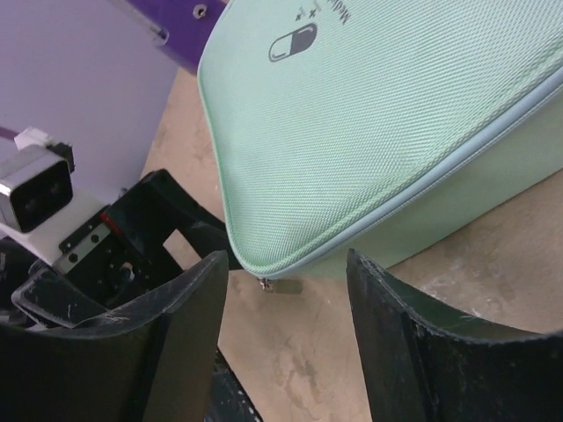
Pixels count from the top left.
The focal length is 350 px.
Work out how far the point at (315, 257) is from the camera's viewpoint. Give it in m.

0.178m.

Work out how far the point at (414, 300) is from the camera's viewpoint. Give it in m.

0.089m.

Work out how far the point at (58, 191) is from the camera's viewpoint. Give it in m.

0.222m.

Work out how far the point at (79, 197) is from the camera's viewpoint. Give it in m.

0.243m.

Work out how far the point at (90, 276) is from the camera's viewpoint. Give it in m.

0.238m.

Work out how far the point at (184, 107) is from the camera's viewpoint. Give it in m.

0.566m.

